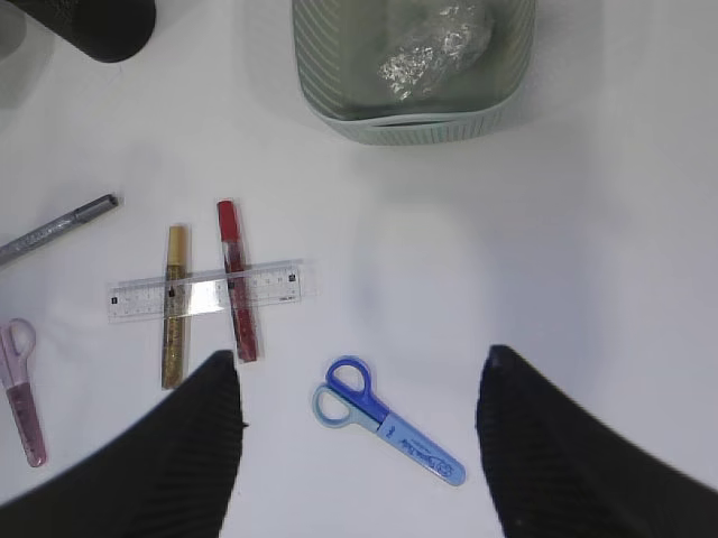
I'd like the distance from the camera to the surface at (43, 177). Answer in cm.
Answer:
The depth is 49.8 cm.
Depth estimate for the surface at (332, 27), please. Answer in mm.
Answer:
About 439 mm.
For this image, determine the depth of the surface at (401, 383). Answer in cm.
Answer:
Close to 41.2 cm.
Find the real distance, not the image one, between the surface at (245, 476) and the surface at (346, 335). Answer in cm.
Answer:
They're about 13.3 cm apart.
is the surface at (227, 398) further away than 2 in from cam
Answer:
Yes.
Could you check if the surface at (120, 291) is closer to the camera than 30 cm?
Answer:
No.
